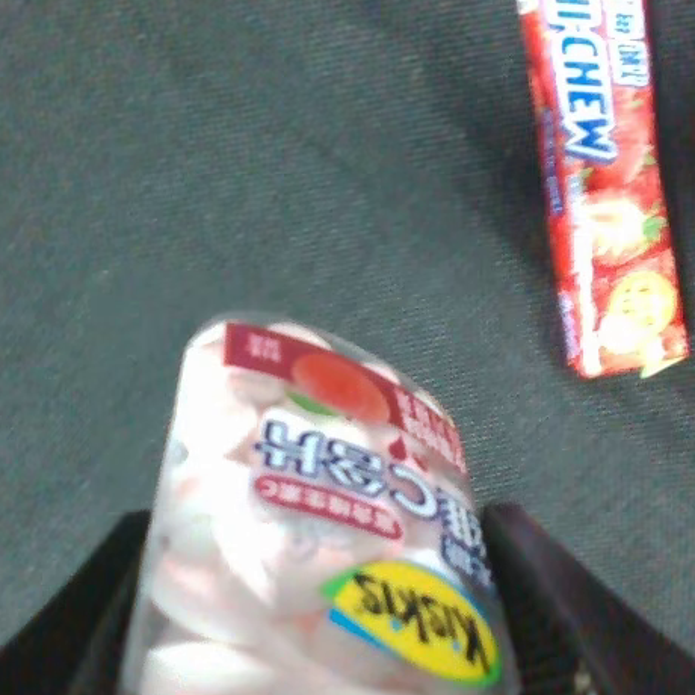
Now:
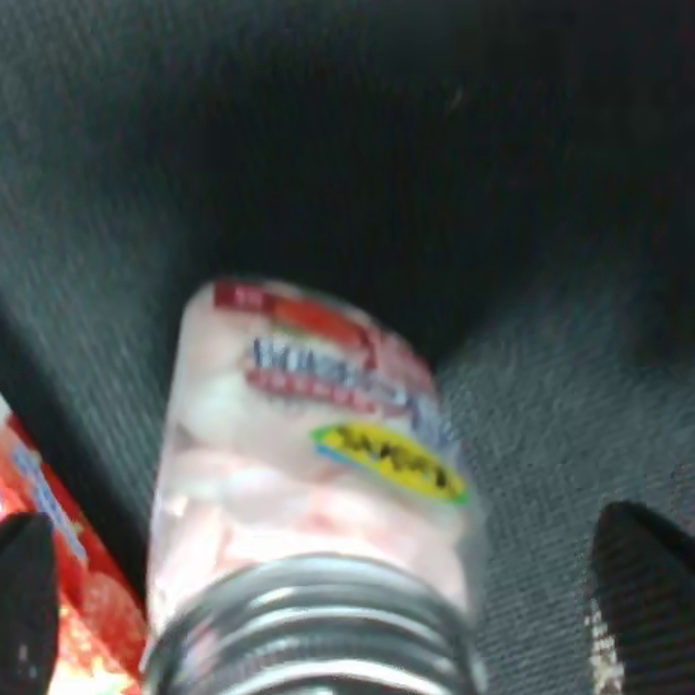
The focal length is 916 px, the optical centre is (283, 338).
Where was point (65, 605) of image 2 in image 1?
[651, 165]
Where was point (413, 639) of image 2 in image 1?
out of view
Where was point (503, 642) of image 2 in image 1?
out of view
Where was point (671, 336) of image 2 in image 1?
out of view
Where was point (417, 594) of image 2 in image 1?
out of view
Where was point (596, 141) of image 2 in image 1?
out of view
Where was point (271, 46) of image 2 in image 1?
out of view
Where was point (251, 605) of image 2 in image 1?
out of view
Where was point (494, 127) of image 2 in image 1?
out of view
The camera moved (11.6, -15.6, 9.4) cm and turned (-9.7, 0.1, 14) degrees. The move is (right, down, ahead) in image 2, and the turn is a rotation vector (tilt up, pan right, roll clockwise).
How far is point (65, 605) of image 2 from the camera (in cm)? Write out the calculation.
Match in image 1: (651, 165)
Lens distortion: small
Without the rotation = (651, 165) rotated by (9.7, -0.1, -14) degrees = (595, -92)
Parallax in y = -92 - 605 = -697 px
Pixels from centre = -92 - 338 = -430 px
Depth = (focal length * move down - pixels from centre * move ahead) / parallax = (916 * (-15.6) - (-430) * 9.4) / (-697) = (-14289.6 - (-4042)) / (-697) = -10247.6 / (-697) = 14.7 cm
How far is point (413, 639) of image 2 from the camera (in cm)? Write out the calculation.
Match in image 1: out of view, so can't triangulate
Estimated depth ~ 7.8 cm
